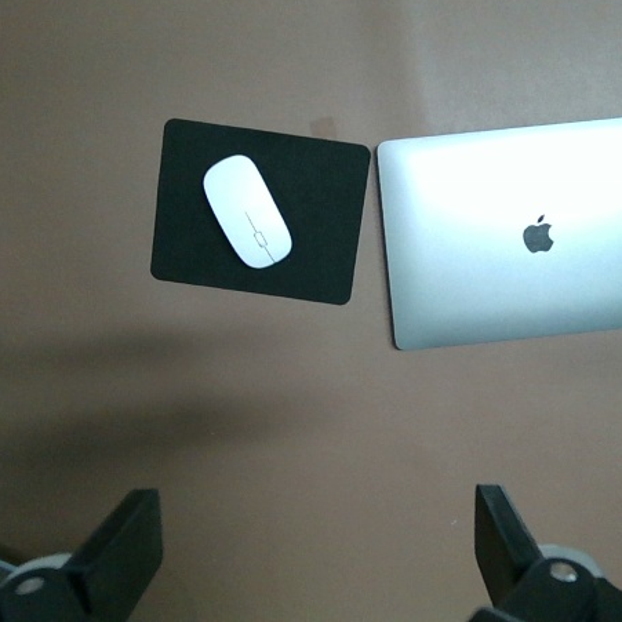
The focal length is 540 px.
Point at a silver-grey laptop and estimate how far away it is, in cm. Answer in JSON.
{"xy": [545, 229], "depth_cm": 53.6}
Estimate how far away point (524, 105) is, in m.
0.525
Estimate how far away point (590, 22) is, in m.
0.515
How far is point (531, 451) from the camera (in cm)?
57.3
